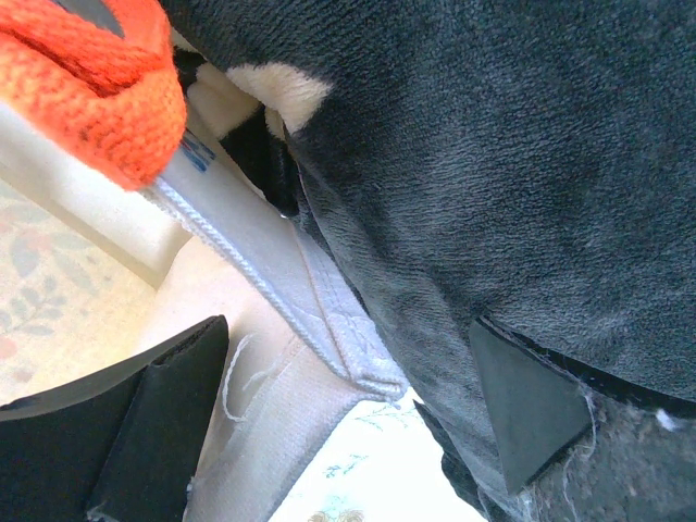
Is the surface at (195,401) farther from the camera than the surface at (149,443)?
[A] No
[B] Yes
B
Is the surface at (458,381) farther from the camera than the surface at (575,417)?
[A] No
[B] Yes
B
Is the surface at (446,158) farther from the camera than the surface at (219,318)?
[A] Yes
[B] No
B
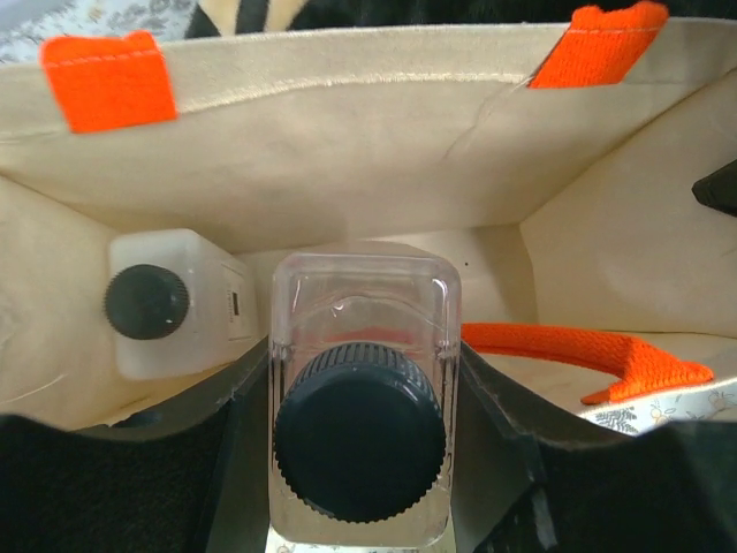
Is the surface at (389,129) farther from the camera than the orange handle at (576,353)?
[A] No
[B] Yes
B
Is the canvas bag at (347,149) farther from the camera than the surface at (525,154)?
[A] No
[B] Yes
A
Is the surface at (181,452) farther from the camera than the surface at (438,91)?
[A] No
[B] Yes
A
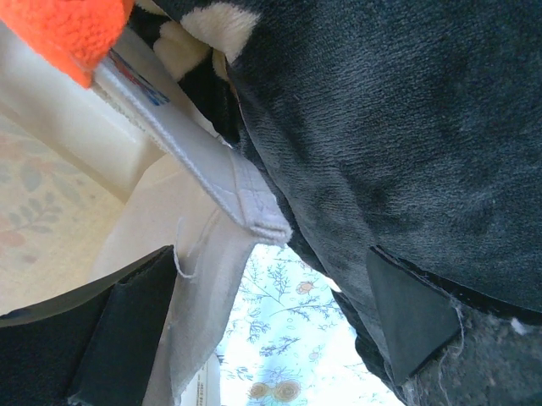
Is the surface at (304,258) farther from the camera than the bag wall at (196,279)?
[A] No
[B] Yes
B
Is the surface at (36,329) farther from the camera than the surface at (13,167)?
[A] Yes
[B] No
B
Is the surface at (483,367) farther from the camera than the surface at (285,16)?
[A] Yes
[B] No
B
